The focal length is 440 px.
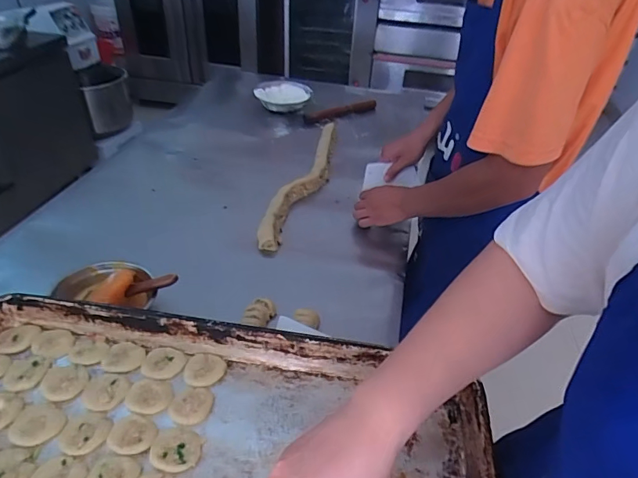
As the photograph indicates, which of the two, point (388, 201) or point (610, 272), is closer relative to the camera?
point (610, 272)

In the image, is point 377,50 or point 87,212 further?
point 377,50

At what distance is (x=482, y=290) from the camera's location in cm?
37.3

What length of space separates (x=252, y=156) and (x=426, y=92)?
1.678 metres

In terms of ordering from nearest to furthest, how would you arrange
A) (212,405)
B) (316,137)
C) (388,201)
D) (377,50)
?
(212,405) → (388,201) → (316,137) → (377,50)

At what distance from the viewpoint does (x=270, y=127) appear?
4.504 ft

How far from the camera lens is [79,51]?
2.454 m

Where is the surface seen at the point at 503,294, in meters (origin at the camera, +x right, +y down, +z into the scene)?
(0.154, 0.046, 0.364)

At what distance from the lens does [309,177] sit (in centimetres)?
108.9

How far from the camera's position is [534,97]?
53.7cm

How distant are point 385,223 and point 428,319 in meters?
0.556

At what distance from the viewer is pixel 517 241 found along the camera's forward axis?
0.354 m

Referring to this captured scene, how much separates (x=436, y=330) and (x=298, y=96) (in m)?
1.205

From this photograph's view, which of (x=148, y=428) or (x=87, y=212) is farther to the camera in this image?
(x=87, y=212)

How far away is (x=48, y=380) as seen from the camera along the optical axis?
1.644ft

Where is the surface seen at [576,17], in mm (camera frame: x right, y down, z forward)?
(300, -258, 506)

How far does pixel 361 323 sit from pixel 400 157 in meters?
0.392

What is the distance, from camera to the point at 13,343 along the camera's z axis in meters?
0.547

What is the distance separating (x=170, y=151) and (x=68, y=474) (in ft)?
3.007

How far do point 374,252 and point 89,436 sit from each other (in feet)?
1.957

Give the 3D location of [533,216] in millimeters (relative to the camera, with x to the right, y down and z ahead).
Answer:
(166, -17, 337)

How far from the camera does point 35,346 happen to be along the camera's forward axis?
54.0cm

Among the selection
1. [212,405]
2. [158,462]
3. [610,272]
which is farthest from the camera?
[212,405]
